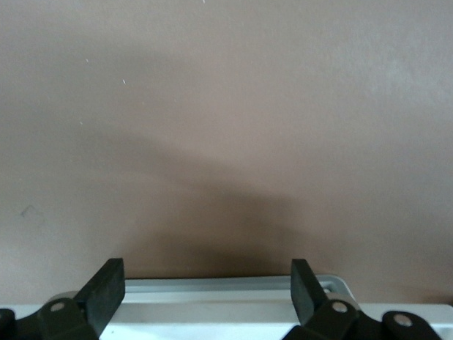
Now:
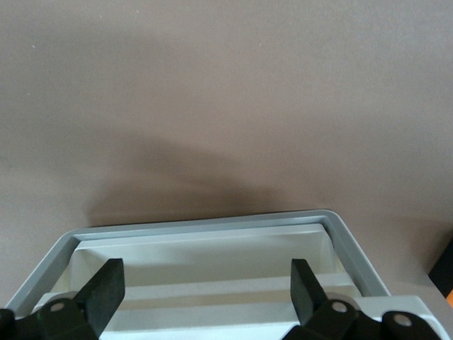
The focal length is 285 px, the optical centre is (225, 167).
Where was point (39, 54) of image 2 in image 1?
[85, 130]
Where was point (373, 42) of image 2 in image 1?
[379, 136]
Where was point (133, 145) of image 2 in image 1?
[160, 209]
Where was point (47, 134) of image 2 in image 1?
[83, 195]
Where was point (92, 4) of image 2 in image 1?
[137, 94]
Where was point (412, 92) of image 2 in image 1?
[413, 178]
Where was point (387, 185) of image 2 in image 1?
[390, 256]
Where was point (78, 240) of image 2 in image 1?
hidden
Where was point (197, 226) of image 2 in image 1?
[213, 285]
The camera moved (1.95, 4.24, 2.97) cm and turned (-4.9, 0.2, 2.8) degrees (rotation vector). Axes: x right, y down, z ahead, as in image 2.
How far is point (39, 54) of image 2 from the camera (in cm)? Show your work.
In image 1: (85, 130)
Lens distortion: small
Without the rotation = (85, 130) rotated by (4.9, -0.2, -2.8) degrees = (80, 112)
Shift in y = 112 − 54 = 58 px
Pixels from centre = 112 − 167 = -55 px
Depth = (focal length × move down − pixels from centre × move ahead) / shift = (285 × 4.24 − (-55) × 2.97) / 58 = (1208.4 − (-163.35)) / 58 = 1371.75 / 58 = 23.7 cm
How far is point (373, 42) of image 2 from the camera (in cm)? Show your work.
In image 1: (379, 136)
Lens distortion: small
Without the rotation = (379, 136) rotated by (4.9, -0.2, -2.8) degrees = (378, 104)
Shift in y = 104 − 42 = 62 px
Pixels from centre = 104 − 167 = -63 px
Depth = (focal length × move down − pixels from centre × move ahead) / shift = (285 × 4.24 − (-63) × 2.97) / 62 = (1208.4 − (-187.11)) / 62 = 1395.51 / 62 = 22.5 cm
